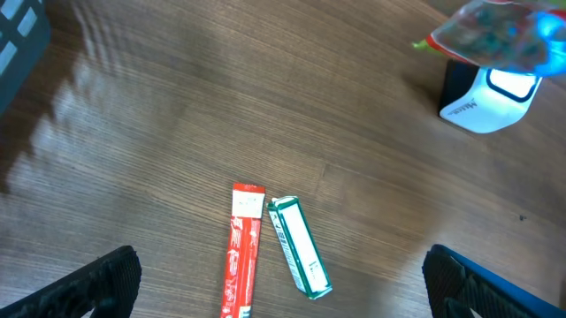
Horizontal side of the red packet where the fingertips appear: right
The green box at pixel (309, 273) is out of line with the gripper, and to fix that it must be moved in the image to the left.
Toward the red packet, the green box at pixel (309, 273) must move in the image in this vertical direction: up.
